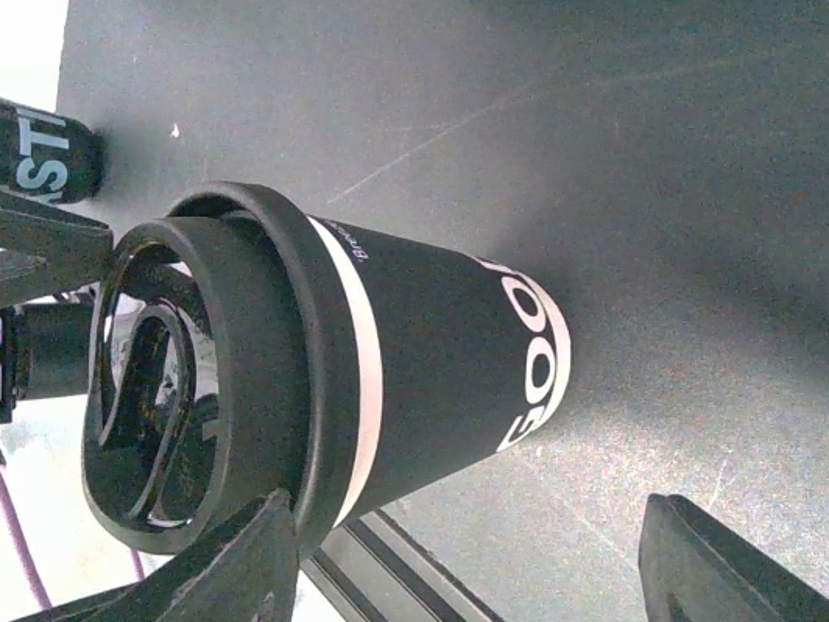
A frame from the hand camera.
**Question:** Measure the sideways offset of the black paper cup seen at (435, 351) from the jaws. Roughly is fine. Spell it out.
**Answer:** seven millimetres left

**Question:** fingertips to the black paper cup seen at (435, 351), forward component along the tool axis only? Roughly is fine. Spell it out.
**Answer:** forty-seven millimetres

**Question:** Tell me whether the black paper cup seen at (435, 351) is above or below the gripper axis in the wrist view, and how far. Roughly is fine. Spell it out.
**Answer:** five millimetres up

